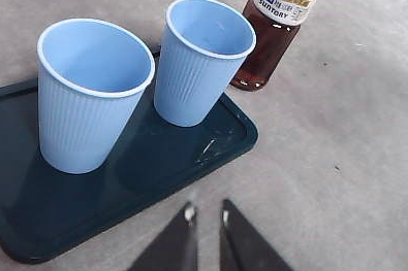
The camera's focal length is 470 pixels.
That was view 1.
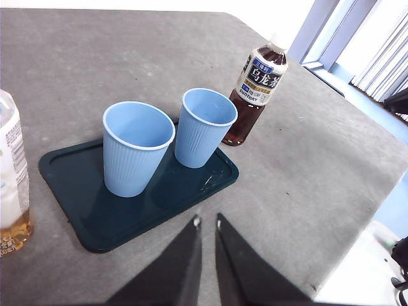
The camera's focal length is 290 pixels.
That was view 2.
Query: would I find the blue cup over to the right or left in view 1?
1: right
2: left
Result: 2
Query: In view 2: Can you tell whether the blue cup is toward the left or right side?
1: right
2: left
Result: 2
